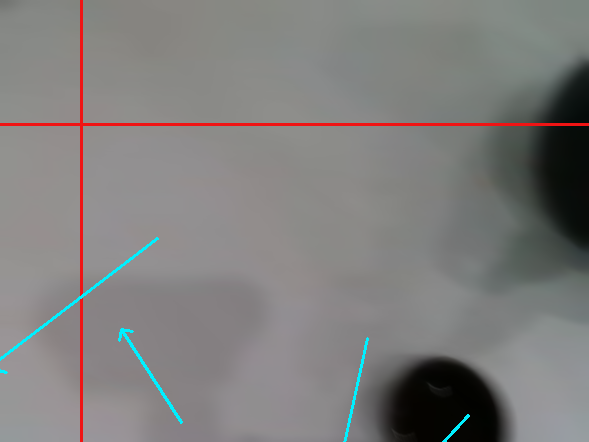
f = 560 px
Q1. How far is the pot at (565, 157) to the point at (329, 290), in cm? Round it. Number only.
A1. 14

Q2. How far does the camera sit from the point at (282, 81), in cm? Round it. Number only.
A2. 35

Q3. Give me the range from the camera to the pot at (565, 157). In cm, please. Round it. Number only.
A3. 30

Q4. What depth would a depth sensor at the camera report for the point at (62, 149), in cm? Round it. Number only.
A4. 32

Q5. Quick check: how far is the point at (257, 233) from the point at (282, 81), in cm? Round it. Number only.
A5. 10

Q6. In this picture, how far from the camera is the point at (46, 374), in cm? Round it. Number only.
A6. 27

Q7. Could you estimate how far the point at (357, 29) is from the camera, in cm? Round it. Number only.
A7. 37

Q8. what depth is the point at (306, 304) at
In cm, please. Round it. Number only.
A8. 29

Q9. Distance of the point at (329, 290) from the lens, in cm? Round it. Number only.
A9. 30

